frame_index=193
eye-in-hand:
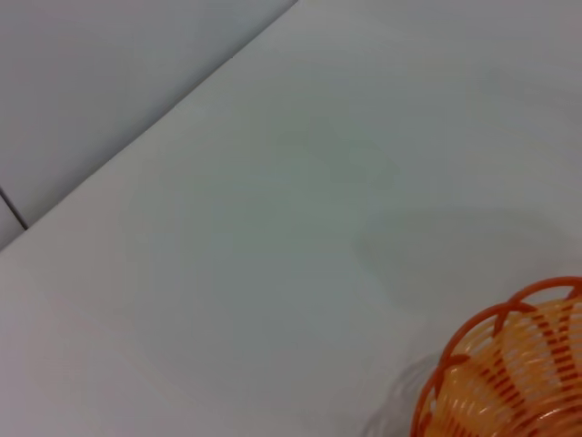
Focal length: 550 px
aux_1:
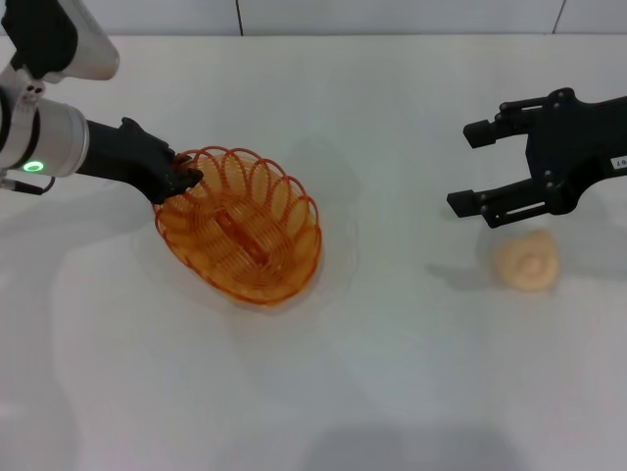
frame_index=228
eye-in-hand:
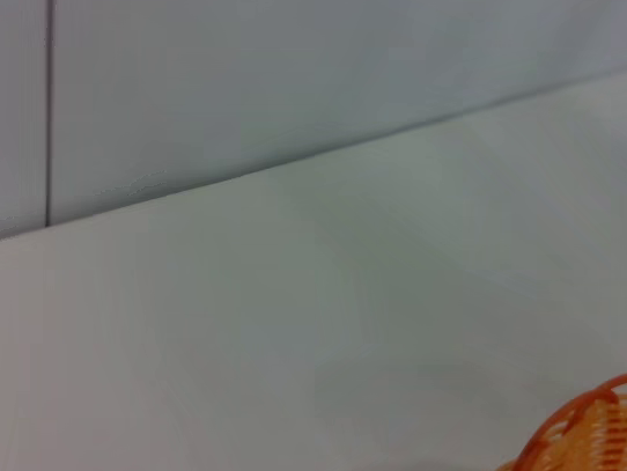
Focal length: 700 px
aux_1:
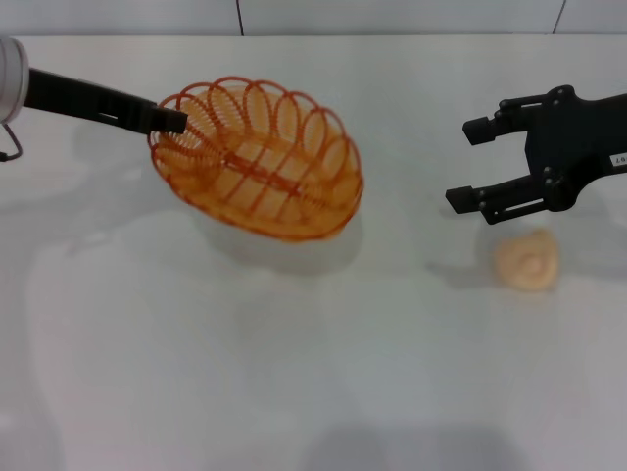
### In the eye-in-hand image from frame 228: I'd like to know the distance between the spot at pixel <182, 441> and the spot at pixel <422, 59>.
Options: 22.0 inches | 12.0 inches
12.0 inches

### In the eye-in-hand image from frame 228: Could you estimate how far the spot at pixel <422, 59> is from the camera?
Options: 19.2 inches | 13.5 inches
19.2 inches

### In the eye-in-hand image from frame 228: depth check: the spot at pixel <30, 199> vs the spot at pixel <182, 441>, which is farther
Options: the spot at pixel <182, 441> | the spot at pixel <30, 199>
the spot at pixel <30, 199>

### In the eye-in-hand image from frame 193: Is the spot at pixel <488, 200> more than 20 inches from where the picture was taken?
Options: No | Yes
No

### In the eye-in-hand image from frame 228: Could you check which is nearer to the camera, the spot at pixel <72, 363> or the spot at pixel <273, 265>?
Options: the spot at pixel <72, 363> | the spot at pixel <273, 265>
the spot at pixel <72, 363>

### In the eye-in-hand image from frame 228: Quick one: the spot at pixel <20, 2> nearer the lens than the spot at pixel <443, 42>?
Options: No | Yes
Yes

